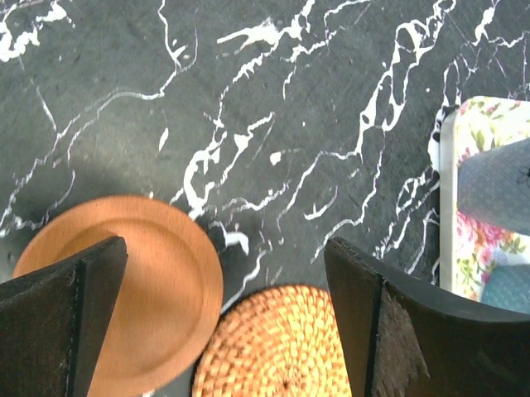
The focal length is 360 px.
How far are the fingers' ends from the smooth wooden disc @ (169, 299)?
40 mm
Compared with the jaws, is the wicker coaster @ (273, 353) on the left or the right?
right
Estimate the distance from the camera to the wicker coaster @ (273, 353).
187 mm
